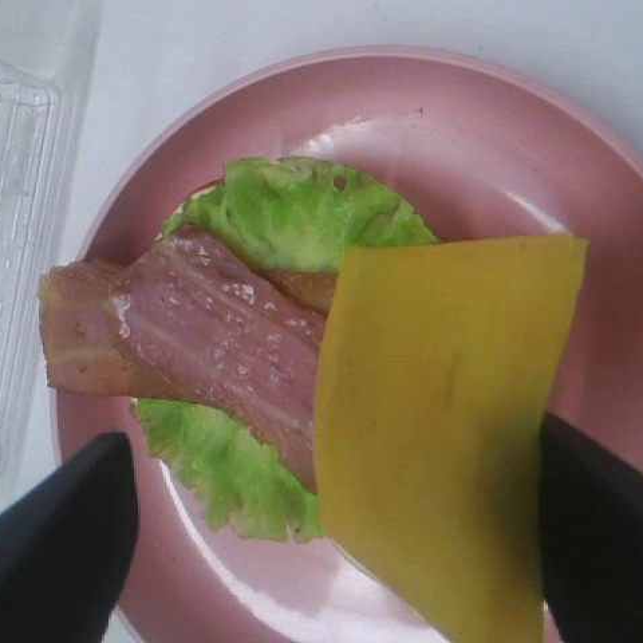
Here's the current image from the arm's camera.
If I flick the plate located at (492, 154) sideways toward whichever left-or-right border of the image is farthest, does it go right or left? left
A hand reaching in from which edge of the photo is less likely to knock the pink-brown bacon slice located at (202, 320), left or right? right
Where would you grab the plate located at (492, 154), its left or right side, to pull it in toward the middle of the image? left
